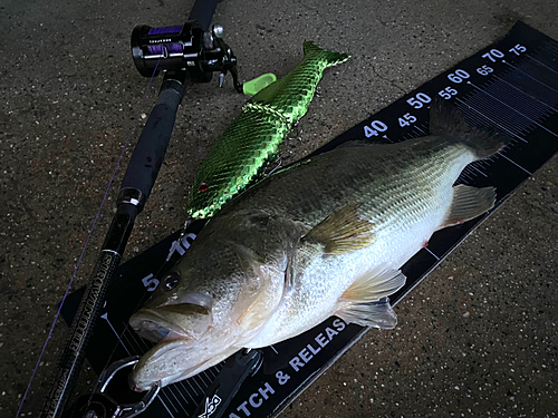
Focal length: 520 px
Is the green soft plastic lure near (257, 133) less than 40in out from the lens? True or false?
True
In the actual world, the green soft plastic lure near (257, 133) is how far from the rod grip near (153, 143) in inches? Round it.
My estimate is 5in.
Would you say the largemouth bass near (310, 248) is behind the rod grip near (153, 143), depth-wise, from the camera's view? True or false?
False
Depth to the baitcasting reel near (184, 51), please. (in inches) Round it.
That's 24in.
